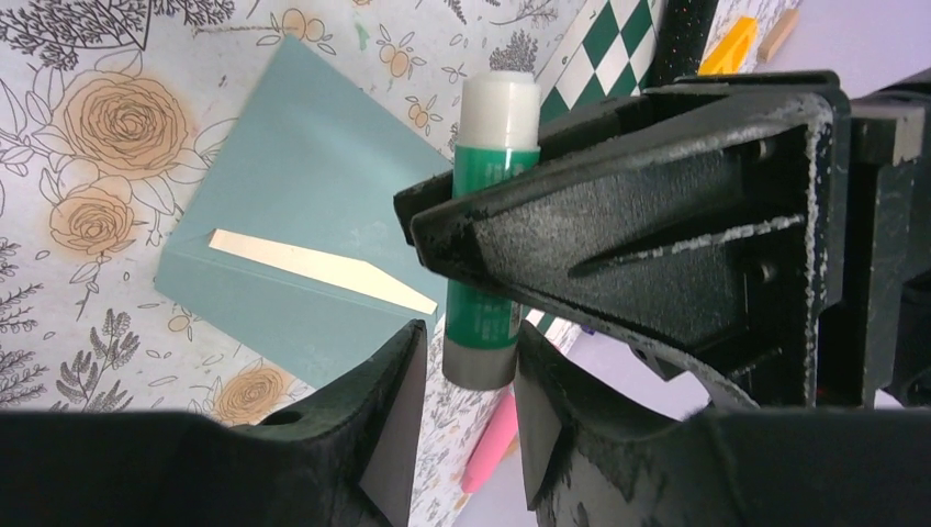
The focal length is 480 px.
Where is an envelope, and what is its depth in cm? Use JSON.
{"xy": [309, 282], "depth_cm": 27.7}
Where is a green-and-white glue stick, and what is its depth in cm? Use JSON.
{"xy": [498, 120], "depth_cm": 9.9}
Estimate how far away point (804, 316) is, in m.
0.108
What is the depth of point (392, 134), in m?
0.269
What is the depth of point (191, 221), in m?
0.212
